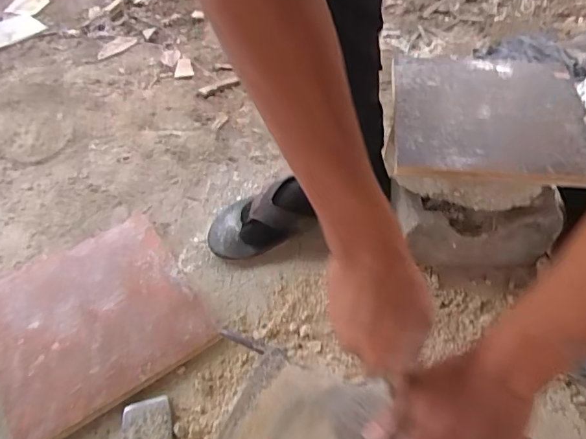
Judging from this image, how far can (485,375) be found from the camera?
0.319 m

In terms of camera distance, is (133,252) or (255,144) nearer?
(133,252)

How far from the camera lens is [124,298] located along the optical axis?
58.9cm

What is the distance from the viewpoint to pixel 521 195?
0.536m

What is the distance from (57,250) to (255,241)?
0.290 m

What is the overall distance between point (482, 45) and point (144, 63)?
0.763 meters

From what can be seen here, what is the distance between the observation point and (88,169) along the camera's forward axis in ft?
2.598

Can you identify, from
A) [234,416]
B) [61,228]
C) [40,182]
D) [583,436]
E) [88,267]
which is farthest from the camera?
[40,182]

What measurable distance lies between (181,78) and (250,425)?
0.821m

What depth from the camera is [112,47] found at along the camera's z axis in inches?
43.99

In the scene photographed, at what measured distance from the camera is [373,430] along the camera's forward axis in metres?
0.354

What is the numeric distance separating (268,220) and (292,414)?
31.0cm

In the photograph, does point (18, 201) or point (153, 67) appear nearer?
point (18, 201)

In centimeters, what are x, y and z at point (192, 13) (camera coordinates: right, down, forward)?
(-25.7, -52.6, 117.8)

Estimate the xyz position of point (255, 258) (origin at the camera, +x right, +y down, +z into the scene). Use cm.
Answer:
(-5.4, 5.8, 64.1)

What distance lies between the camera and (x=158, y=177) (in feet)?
2.494

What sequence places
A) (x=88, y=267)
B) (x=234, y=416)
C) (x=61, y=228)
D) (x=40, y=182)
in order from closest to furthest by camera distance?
1. (x=234, y=416)
2. (x=88, y=267)
3. (x=61, y=228)
4. (x=40, y=182)

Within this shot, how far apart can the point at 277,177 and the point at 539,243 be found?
1.352 ft

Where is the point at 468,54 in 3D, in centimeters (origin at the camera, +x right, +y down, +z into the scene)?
(38.9, -36.3, 98.8)

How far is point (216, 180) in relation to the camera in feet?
2.501

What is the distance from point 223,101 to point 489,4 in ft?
2.315

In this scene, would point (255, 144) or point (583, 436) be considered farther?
point (255, 144)

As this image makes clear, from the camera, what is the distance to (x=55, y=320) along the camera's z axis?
57.0 centimetres
